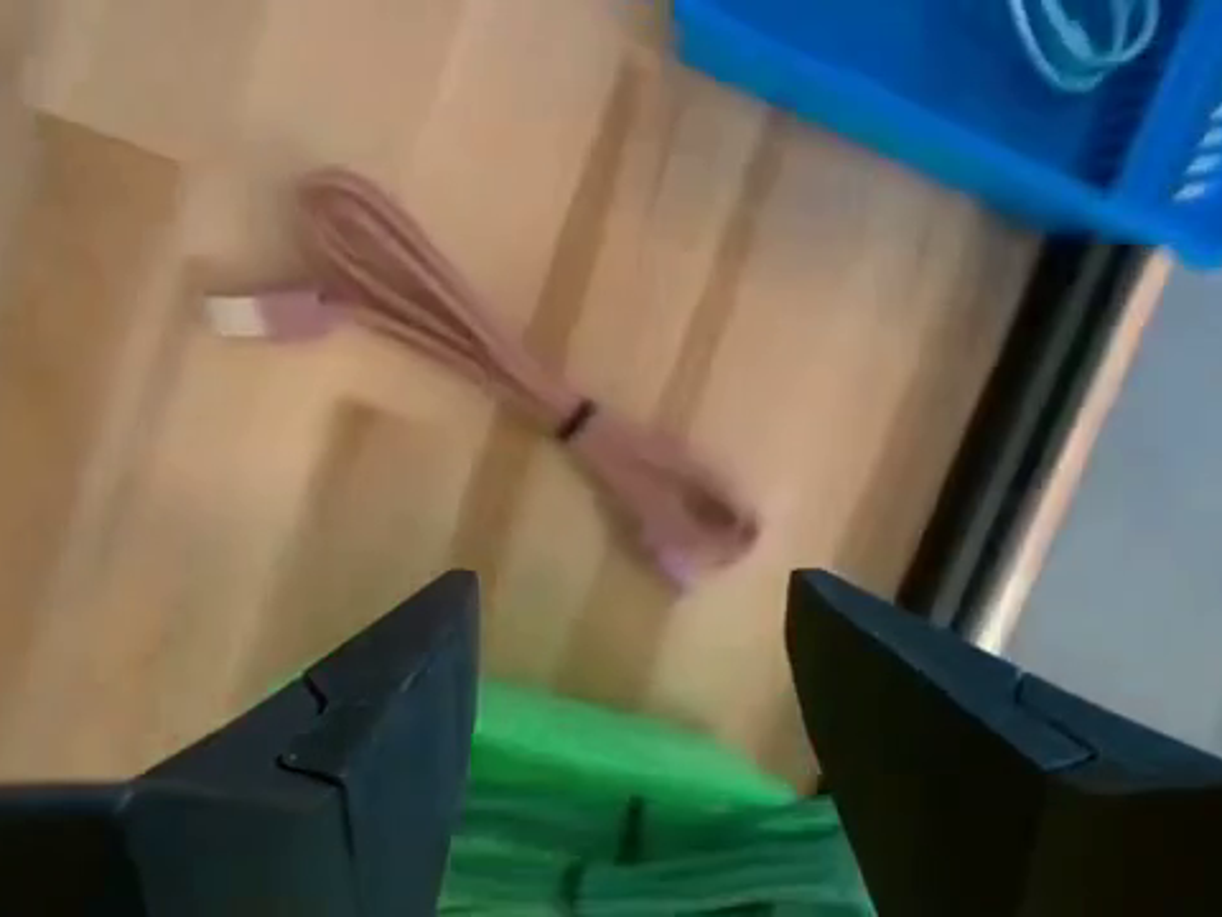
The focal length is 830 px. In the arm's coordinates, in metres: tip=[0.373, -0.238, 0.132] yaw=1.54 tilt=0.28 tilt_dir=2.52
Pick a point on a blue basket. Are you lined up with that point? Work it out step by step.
Blue basket: at (1139, 161)
Where the gripper would land: (529, 462)
Error right in the image ≈ 0.165 m
Error up in the image ≈ 0.087 m
Image right, in the arm's axes = (cos(yaw), sin(yaw)) = (cos(1.54), sin(1.54)) = (0.031, 1.000)
Image up, in the arm's axes = (-sin(yaw), cos(yaw)) = (-1.000, 0.031)
Move = error right × image right + error up × image up = 0.165 × (0.031, 1.000) + 0.087 × (-1.000, 0.031) = (-0.082, 0.168) m
Goal = tip + move = (0.373, -0.238) + (-0.082, 0.168) = (0.291, -0.070) m
Length of the move = √((-0.082)² + 0.168²) = 0.187 m
Lined up (within 0.02 m)? 0.187 ≥ 0.02, so no
